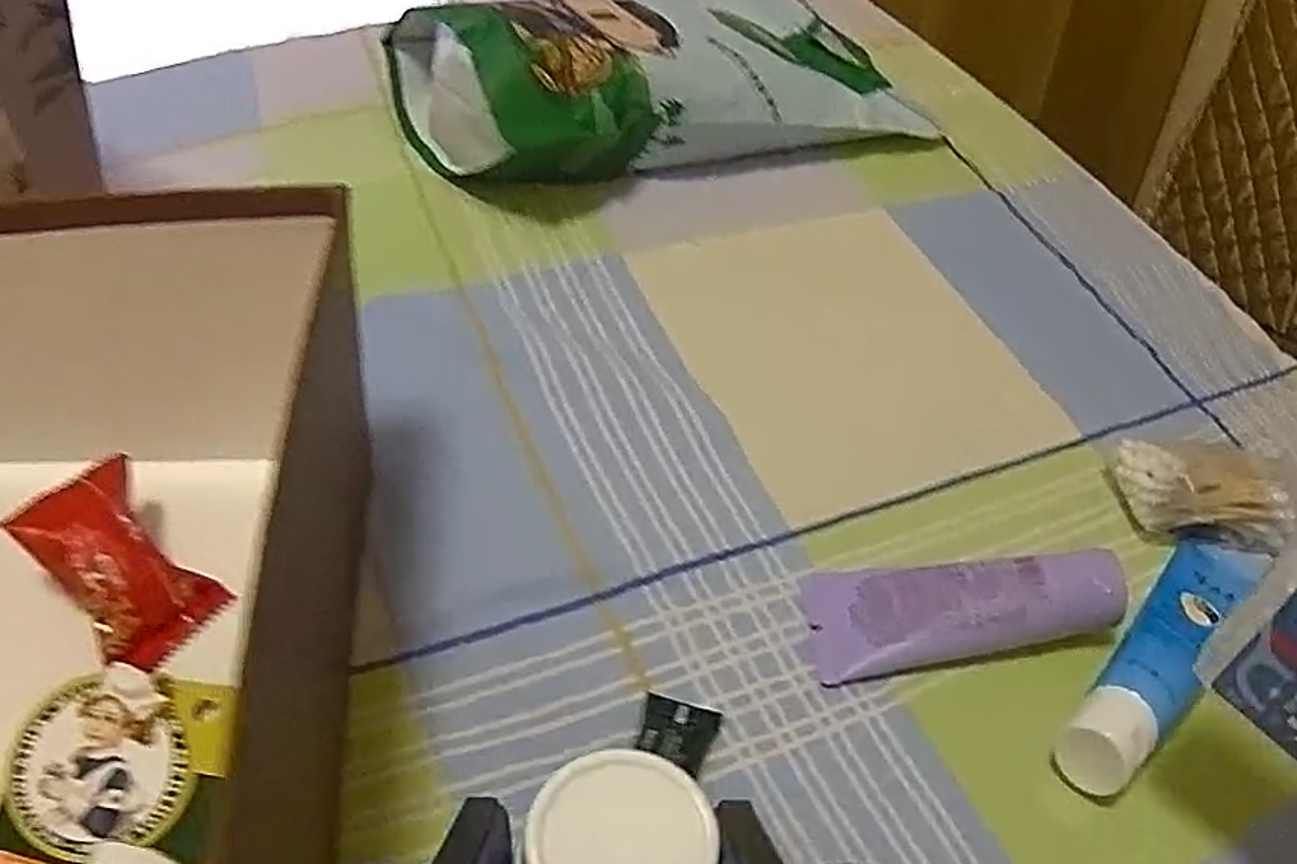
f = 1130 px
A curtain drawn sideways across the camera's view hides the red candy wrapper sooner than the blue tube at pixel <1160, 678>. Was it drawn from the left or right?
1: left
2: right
1
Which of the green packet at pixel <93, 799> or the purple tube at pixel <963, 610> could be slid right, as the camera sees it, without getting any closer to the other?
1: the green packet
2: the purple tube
2
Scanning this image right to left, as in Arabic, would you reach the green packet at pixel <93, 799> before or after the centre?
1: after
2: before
1
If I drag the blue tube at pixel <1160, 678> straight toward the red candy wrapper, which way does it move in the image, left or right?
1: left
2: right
1
